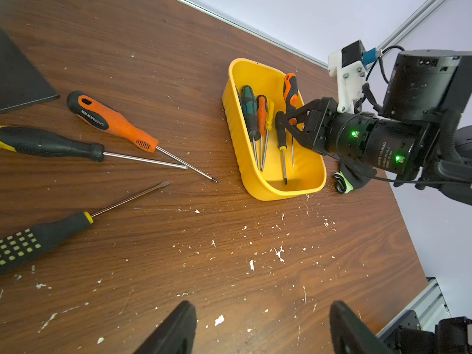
<question>How far is the thin screwdriver @ x=62, y=145 displaced sideways from the gripper fingers, in inches?</question>
<answer>Left by 8.5 inches</answer>
<question>The thin screwdriver @ x=62, y=145: still ahead of the fingertips after they advance 4 inches in the direction they face? Yes or no?</question>
<answer>Yes</answer>
<question>How much should the hand move up or down, in its own frame, to line up with the thin screwdriver @ x=62, y=145, in inches?</question>
<answer>Up by 1.3 inches</answer>
